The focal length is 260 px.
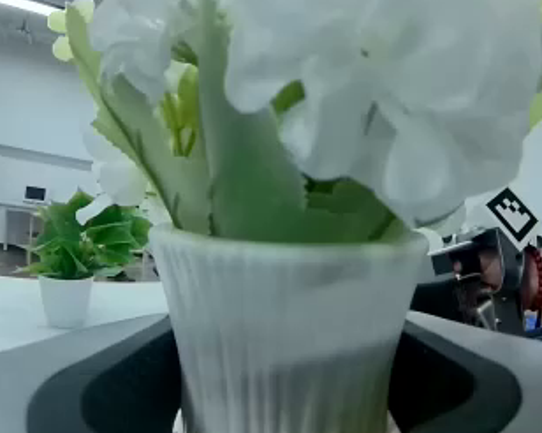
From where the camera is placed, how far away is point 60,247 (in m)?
0.379

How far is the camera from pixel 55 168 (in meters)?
3.138

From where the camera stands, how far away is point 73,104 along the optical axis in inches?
123.46

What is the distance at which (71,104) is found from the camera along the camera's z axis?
10.226 ft

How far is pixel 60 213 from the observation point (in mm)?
380

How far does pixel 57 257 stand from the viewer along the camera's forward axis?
0.382 m

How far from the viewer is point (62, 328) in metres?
0.388

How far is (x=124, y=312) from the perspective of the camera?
0.551m

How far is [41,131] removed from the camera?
9.575 feet
